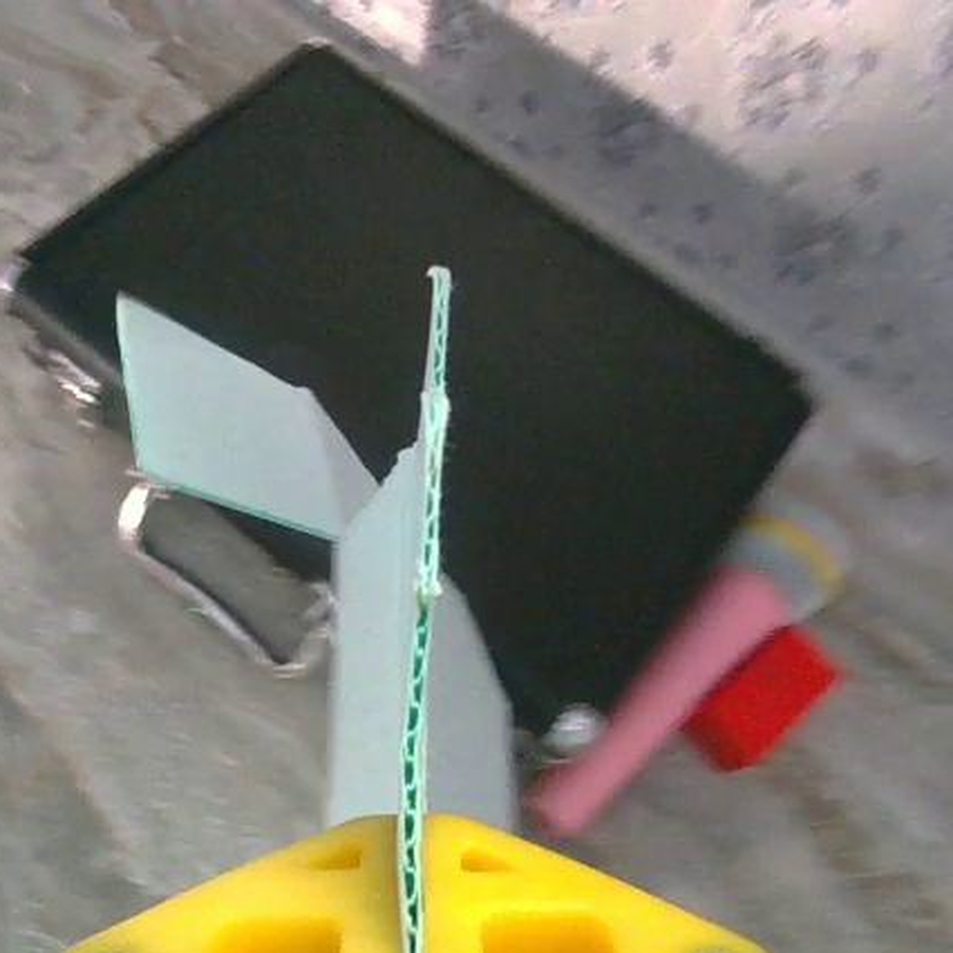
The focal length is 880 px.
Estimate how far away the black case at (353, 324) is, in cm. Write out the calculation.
Actual size: about 28.9 cm
Endpoints: (137, 167), (701, 578)
Apparent size = sqrt((701 - 137)^2 + (578 - 167)^2) = 698 px
Depth = focal length * actual size / apparent size = 880 * 28.9 / 698 = 36.4 cm
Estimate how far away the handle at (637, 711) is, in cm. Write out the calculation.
Actual size: about 13.6 cm
Endpoints: (536, 813), (768, 581)
Apparent size = sqrt((768 - 536)^2 + (813 - 581)^2) = 328 px
Depth = focal length * actual size / apparent size = 880 * 13.6 / 328 = 36.5 cm
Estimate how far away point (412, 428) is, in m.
0.34
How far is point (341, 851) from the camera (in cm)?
8.1
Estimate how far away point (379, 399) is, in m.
0.34
